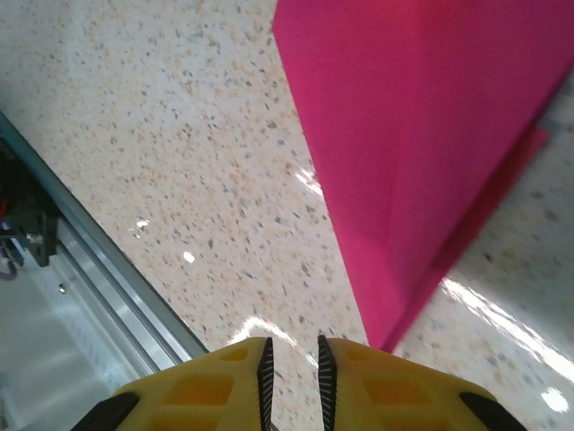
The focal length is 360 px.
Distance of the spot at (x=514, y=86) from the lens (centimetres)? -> 9.5 centimetres
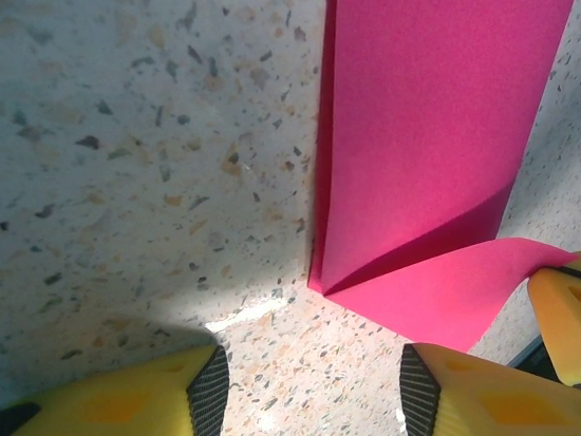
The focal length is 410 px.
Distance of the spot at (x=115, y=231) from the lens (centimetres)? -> 6.5 centimetres
